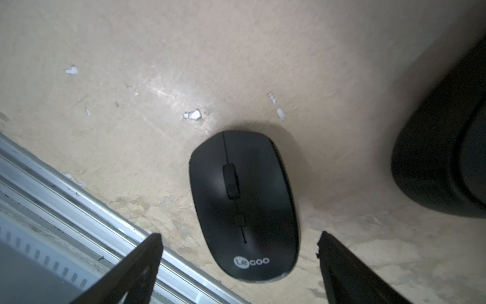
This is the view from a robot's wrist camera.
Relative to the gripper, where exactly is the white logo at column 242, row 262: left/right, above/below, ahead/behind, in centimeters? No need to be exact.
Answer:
Go 0 cm to the right, 1 cm down and 0 cm back.
